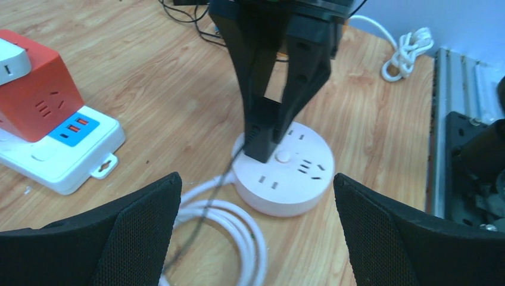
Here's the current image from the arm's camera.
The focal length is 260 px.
If this photo were flipped vertically, top to bottom, would the round white socket be on the right or left side of the plug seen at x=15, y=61?
=> right
If motion from the round white socket's position to the plug's position continued one more equal step, would it end up to the left or right of the plug?
=> left
